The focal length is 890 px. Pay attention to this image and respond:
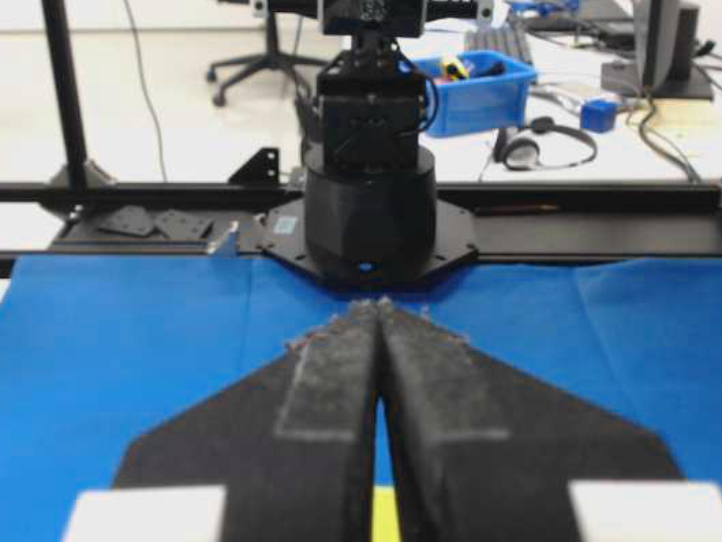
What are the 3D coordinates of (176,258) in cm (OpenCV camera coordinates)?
(-17.0, -1.1, 82.0)

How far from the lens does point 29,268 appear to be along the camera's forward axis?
80.6 cm

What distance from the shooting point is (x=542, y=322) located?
72.8 cm

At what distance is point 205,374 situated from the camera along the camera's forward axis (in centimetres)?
65.7

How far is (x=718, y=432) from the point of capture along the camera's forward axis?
60.4 centimetres

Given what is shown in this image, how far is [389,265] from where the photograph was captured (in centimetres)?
77.7

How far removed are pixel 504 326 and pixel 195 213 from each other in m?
0.36

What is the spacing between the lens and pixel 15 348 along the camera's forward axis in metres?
0.69

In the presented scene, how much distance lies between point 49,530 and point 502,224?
534mm

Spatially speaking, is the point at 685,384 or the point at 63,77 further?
the point at 63,77

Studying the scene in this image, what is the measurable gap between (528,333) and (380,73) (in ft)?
0.78

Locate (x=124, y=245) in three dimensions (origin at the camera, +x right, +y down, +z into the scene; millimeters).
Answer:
(-227, -25, 851)

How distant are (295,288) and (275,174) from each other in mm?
241

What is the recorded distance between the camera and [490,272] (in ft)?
2.64

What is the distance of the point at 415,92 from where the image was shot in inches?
28.17

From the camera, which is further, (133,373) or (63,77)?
(63,77)

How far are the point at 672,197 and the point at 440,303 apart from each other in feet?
1.06

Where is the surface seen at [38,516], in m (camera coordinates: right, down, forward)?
(-0.194, 0.148, 0.529)

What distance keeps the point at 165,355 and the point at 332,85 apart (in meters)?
0.25

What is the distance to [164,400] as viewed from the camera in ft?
2.07

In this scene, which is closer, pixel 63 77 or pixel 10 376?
pixel 10 376
